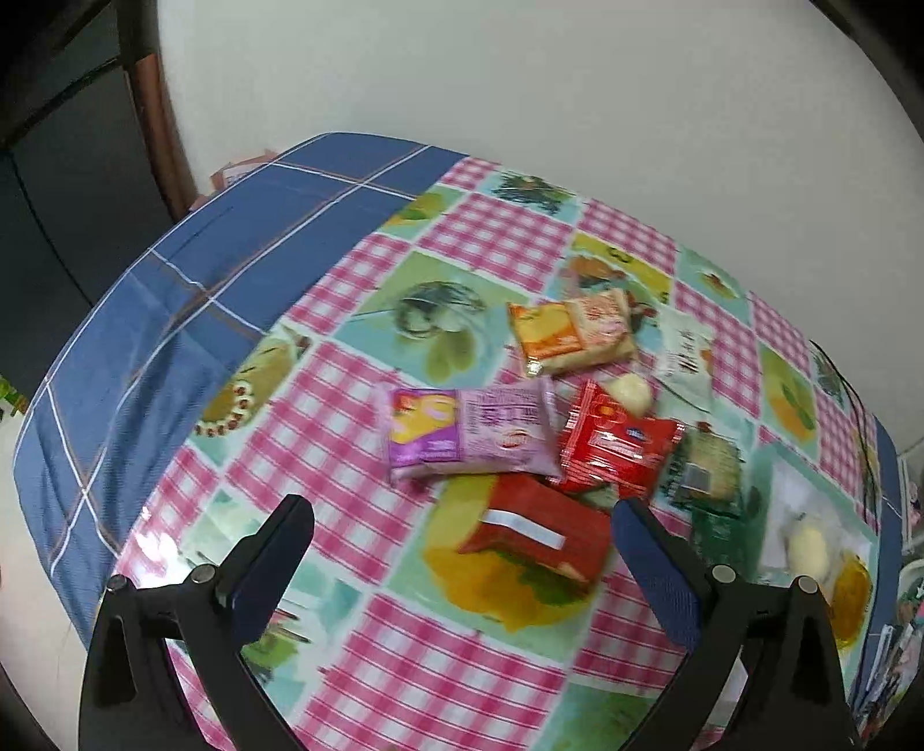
To push the blue cloth at pixel (209, 306) off the nearer of the photo's left and right edges, which side of it do I poke, left or right? Right.
Would cropping away the left half of the photo leave the part of the blue cloth at pixel (209, 306) in it? No.
